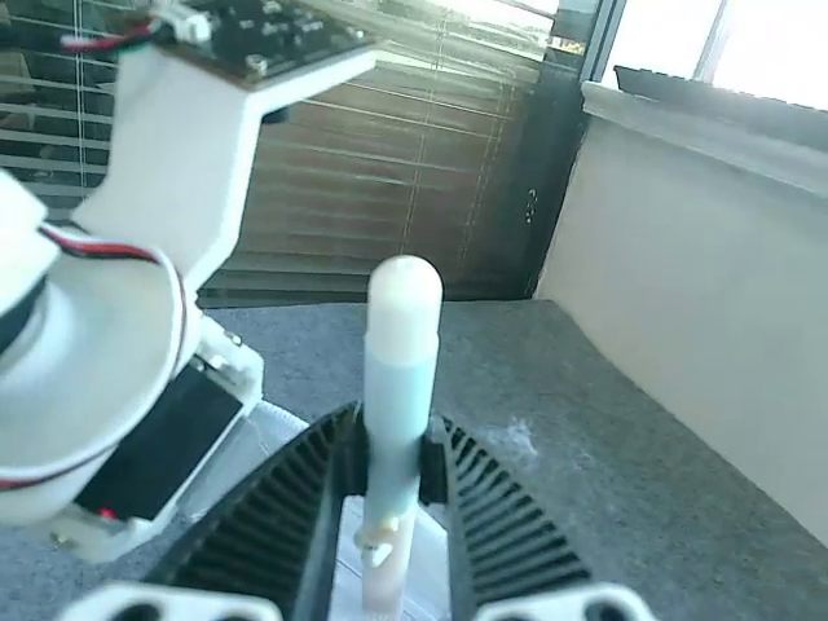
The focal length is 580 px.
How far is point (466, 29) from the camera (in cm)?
60.9
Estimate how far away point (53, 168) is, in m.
0.53
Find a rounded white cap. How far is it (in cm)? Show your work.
Pixel: (406, 285)
Opposite edges: (368, 308), (439, 312)
Apparent size = √((439 - 368)² + (312 - 308)²) = 71 px
Real size ≈ 1.3 cm
Depth = focal length × real size / apparent size = 580 × 1.3 / 71 = 10.6 cm
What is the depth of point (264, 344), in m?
0.54
